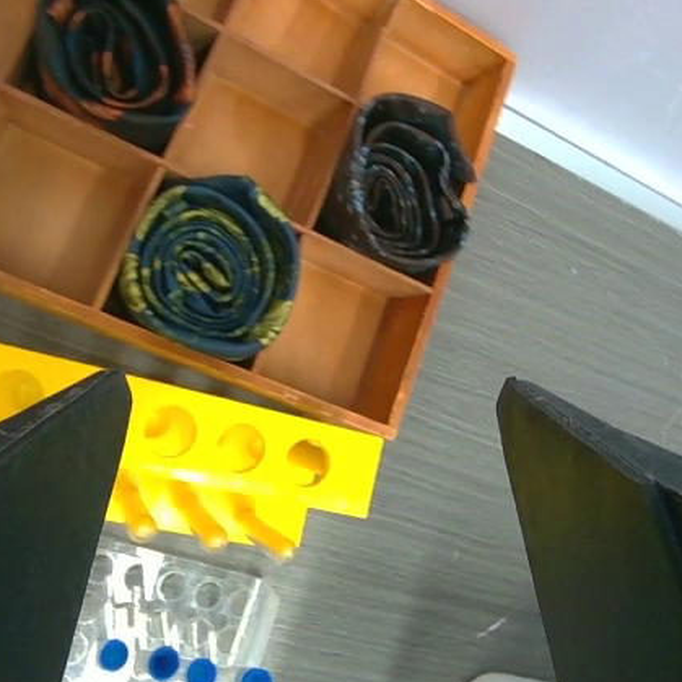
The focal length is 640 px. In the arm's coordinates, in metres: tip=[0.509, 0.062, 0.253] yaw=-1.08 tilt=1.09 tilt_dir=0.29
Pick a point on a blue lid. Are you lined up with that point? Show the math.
Blue lid: at (202, 671)
Where the gripper would land if lowered vertically: (201, 403)
Gap right in the picture ≈ 0.008 m
Gap up in the picture ≈ -0.115 m
Picture right, in the arm's axes = (cos(yaw), sin(yaw)) = (cos(-1.08), sin(-1.08)) = (0.471, -0.882)
Picture up, in the arm's axes = (-sin(yaw), cos(yaw)) = (0.882, 0.471)
Move = gap right × picture right + gap up × picture up = 0.008 × (0.471, -0.882) + (-0.115) × (0.882, 0.471) = (-0.098, -0.061) m
New position = tip + move = (0.509, 0.062) + (-0.098, -0.061) = (0.411, 0.001) m
Length of the move = √((-0.098)² + (-0.061)²) = 0.115 m
Lined up (within 0.02 m)? 0.115 ≥ 0.02, so no
